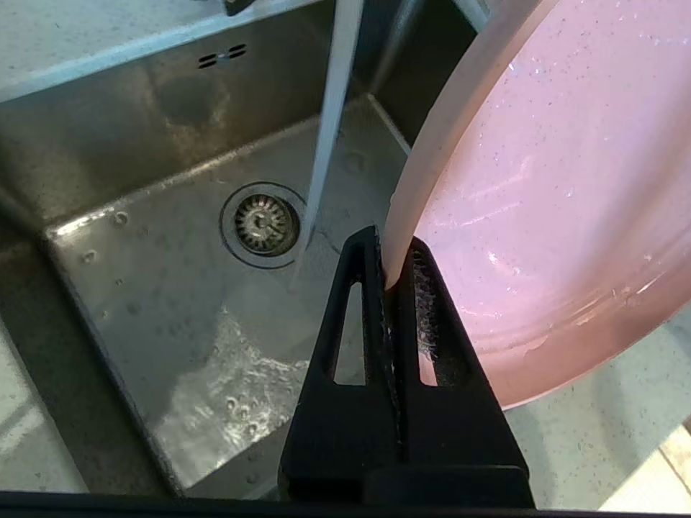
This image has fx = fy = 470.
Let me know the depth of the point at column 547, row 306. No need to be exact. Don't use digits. eight inches
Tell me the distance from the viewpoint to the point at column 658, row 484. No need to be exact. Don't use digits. fifty-one inches
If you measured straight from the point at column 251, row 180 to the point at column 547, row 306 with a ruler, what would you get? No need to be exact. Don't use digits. eighteen inches
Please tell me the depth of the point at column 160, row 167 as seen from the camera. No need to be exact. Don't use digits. twenty-one inches
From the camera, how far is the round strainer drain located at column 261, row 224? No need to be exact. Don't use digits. twenty-two inches
